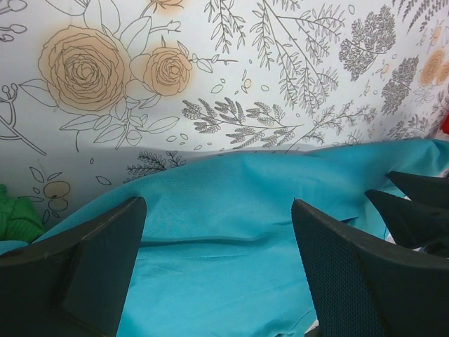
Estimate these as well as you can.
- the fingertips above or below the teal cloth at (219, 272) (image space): above
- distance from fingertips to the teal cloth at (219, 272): 5 in
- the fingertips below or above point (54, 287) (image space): above
